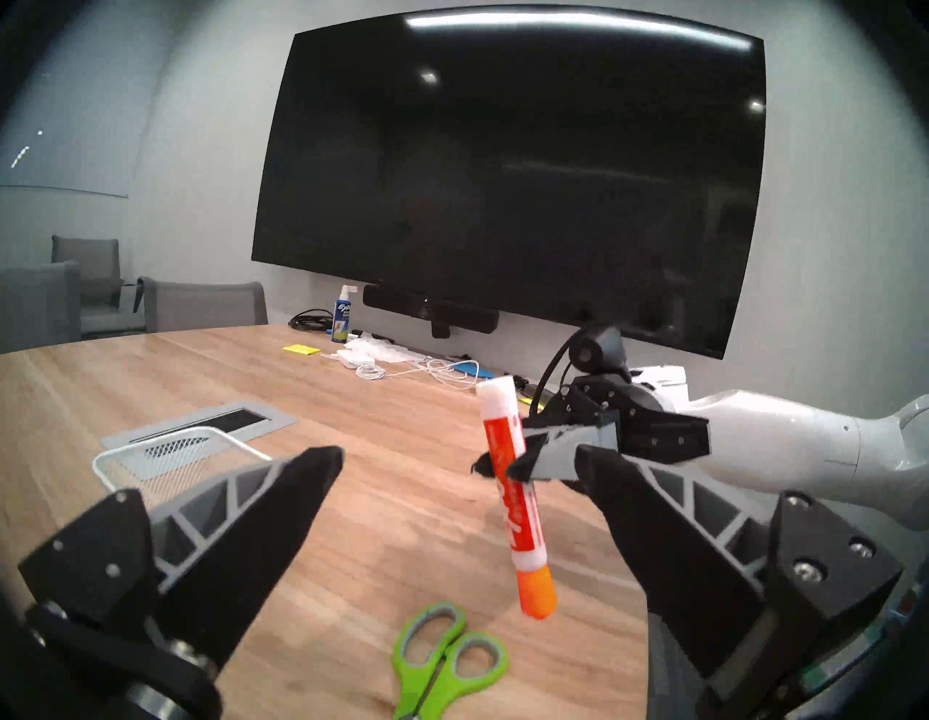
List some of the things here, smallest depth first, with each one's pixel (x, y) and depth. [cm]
1. green scissors: [427, 688], 19.1 cm
2. white mesh basket: [163, 467], 24.2 cm
3. gray office chair: [168, 306], 88.7 cm
4. large black television: [575, 165], 93.3 cm
5. white cable: [443, 371], 103.3 cm
6. black soundbar: [442, 314], 109.9 cm
7. blue spray bottle: [342, 310], 113.6 cm
8. black cable: [316, 319], 132.3 cm

